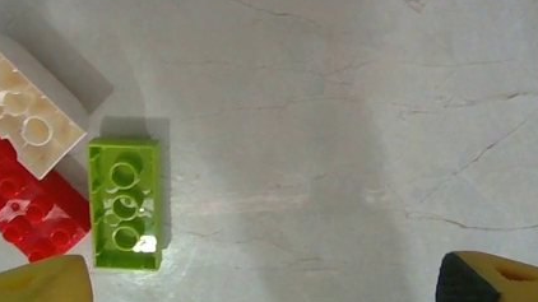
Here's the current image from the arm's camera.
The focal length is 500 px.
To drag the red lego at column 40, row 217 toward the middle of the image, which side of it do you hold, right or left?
right
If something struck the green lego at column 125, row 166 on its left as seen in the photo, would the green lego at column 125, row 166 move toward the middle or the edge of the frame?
the middle
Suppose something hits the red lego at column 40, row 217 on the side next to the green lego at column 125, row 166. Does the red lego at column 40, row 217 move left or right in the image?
left
